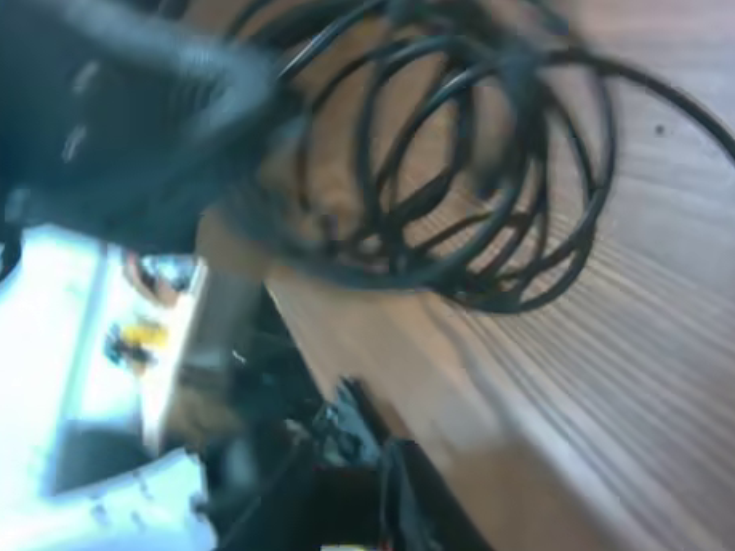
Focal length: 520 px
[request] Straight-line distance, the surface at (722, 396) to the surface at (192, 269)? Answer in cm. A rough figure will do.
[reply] 191
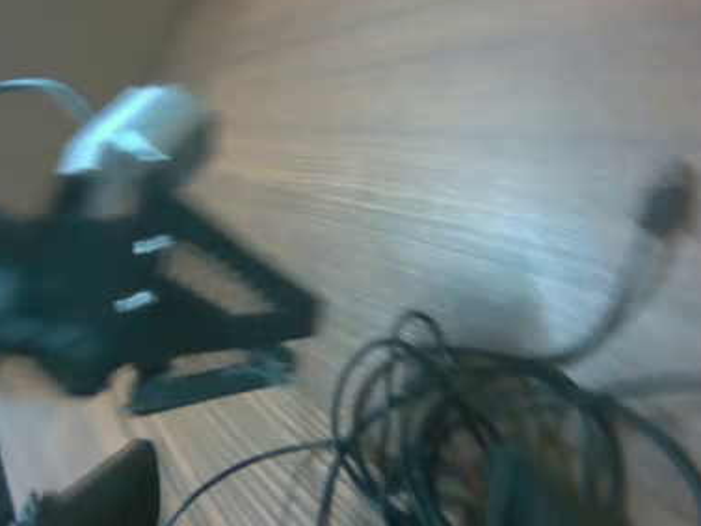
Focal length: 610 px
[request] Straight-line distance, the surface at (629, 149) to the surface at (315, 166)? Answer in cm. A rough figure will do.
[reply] 24
